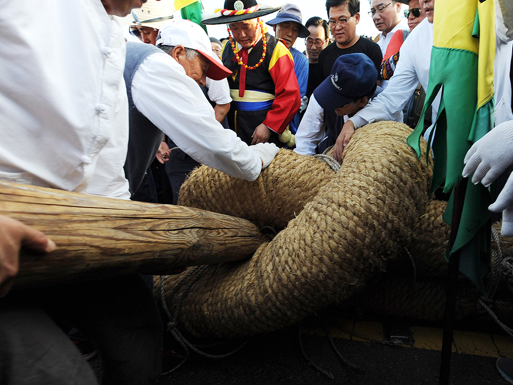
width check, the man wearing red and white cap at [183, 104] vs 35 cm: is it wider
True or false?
true

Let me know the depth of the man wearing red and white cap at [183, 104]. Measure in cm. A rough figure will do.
163

